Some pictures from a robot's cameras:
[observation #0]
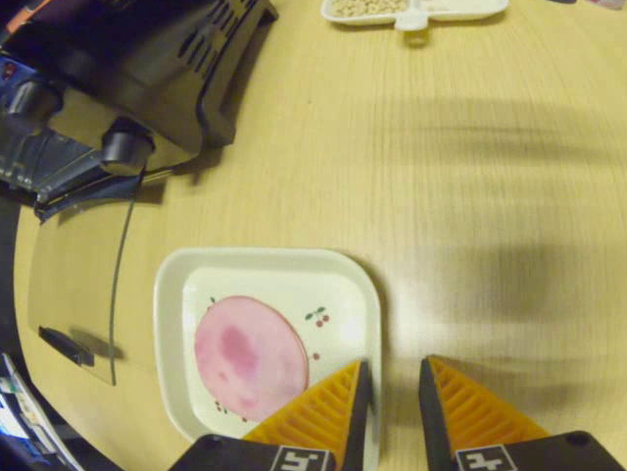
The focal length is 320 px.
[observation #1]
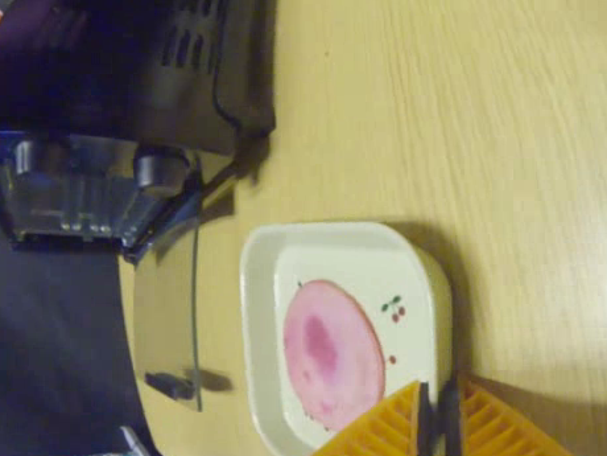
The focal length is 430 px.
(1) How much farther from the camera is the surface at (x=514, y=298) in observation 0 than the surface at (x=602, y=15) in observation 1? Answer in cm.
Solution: 2.6cm
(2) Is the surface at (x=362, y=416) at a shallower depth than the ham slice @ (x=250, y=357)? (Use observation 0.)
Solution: yep
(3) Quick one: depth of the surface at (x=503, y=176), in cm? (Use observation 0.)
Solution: 12.8cm
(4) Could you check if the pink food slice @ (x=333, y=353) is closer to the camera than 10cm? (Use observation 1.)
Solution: nope
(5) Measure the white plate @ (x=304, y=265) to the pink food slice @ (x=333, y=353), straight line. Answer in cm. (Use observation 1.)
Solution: 5.1cm
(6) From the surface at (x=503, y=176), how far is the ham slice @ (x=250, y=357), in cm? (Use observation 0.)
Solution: 16.9cm
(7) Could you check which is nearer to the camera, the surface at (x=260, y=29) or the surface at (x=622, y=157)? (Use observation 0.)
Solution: the surface at (x=622, y=157)
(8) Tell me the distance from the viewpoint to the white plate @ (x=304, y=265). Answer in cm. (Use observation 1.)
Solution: 20.9cm
